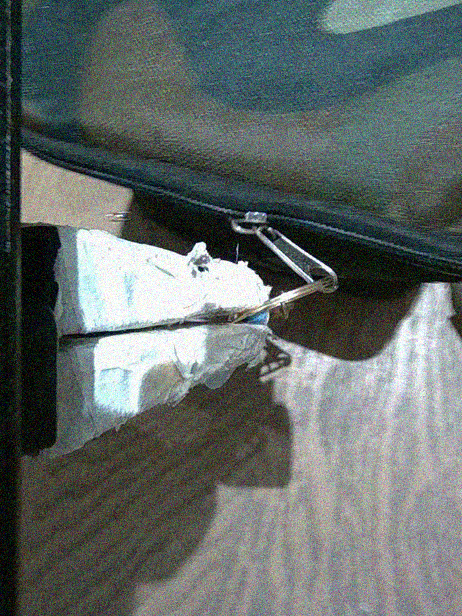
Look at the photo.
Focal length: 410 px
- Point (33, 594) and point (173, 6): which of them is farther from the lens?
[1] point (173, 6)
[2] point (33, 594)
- [2]
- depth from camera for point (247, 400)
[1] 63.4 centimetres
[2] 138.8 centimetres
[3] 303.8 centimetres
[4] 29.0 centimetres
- [4]
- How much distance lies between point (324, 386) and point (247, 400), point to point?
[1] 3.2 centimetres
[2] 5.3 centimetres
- [2]
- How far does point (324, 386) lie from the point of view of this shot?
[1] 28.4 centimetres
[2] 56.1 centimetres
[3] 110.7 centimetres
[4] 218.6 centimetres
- [1]
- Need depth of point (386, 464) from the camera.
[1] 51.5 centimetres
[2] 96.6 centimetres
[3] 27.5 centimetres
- [3]
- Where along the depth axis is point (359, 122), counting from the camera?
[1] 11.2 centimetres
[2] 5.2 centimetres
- [1]
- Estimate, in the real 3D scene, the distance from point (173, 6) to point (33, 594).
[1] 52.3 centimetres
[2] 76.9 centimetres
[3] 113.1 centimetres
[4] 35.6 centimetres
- [4]
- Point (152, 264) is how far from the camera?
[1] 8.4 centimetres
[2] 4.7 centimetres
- [1]
